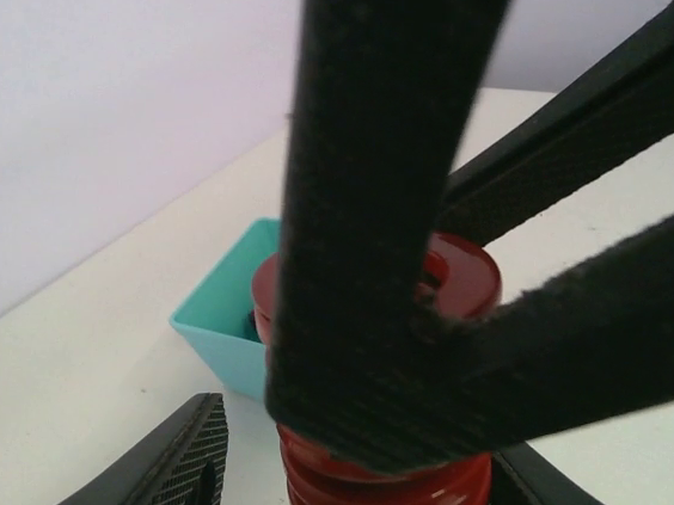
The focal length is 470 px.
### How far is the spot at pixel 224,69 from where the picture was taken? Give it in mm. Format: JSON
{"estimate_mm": 532}

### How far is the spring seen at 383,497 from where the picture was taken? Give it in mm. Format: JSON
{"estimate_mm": 67}

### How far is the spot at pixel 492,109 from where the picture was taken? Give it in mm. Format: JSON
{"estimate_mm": 538}

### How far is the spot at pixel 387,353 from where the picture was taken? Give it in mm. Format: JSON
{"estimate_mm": 41}

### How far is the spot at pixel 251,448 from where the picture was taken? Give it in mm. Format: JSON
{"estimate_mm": 272}

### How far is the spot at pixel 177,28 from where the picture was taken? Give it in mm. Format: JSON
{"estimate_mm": 476}

